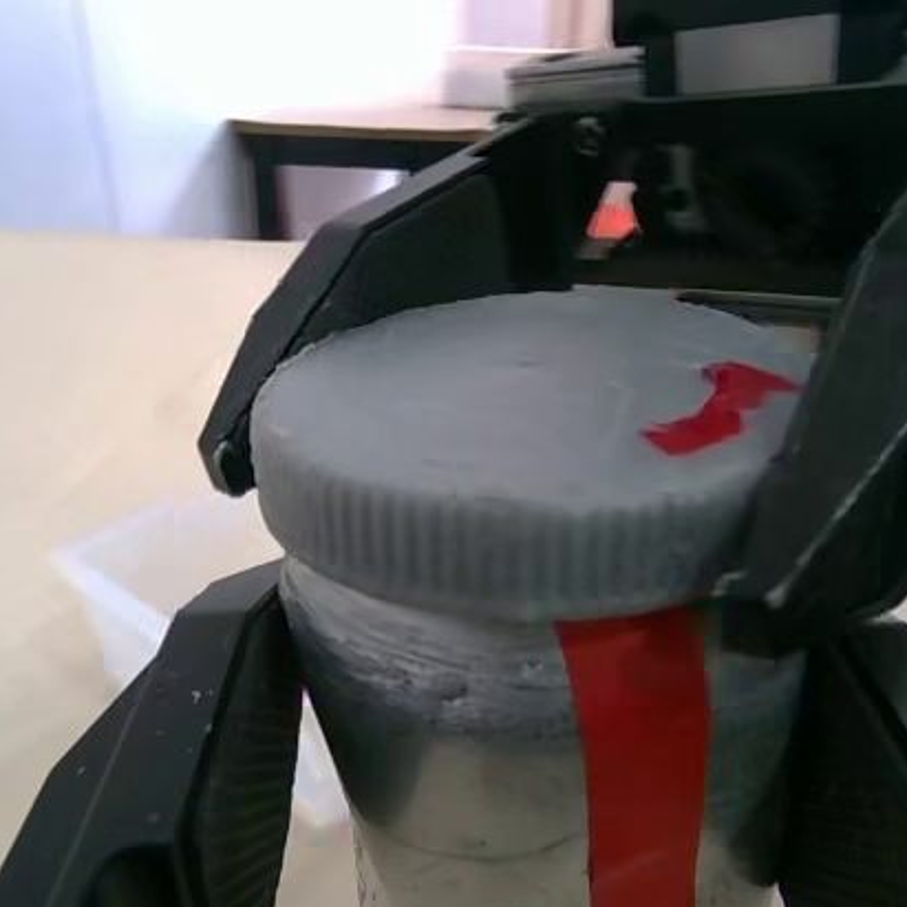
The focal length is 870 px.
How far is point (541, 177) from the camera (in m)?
0.125
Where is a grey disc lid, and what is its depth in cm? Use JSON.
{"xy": [464, 457], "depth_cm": 6.4}
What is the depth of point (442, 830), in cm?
7.3
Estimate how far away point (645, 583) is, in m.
0.061
